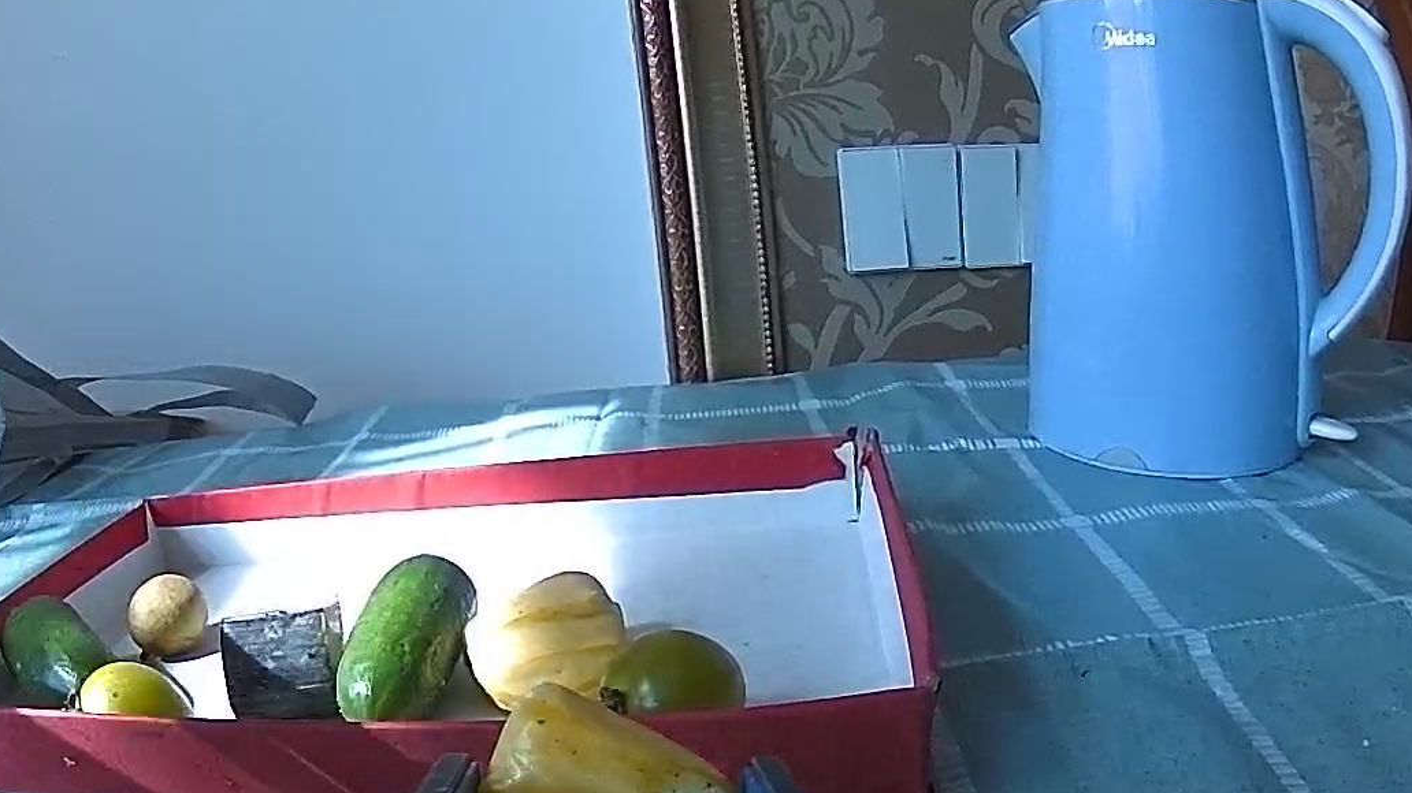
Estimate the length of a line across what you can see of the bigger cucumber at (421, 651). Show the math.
Real size ~ 3.2 cm
Opposite edges: (357, 619), (456, 669)
Size in the image = sqrt((456 - 357)**2 + (669 - 619)**2) = 111 px
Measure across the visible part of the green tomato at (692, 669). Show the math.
Real size ~ 3.3 cm
Opposite edges: (607, 673), (739, 667)
Size in the image = sqrt((739 - 607)**2 + (673 - 667)**2) = 132 px
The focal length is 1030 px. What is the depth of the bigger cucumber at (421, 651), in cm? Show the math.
Depth = focal length * real size / size in the image = 1030 * 3.2 / 111 = 29.7 cm
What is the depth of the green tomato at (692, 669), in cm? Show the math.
Depth = focal length * real size / size in the image = 1030 * 3.3 / 132 = 25.8 cm
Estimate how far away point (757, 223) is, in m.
0.684
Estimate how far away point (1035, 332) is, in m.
0.476
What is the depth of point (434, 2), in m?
0.690
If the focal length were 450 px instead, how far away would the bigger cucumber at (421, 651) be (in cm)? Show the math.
Depth = focal length * real size / size in the image = 450 * 3.2 / 111 = 13.0 cm
